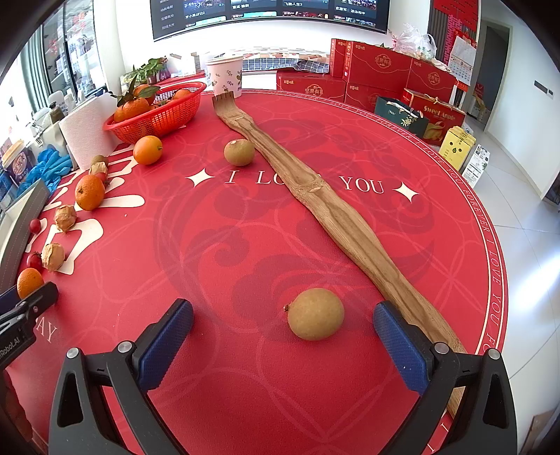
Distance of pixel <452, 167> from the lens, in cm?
21.4 cm or so.

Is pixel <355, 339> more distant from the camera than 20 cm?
no

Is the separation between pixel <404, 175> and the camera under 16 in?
yes

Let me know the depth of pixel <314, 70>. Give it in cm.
Roughly 112.7 cm.

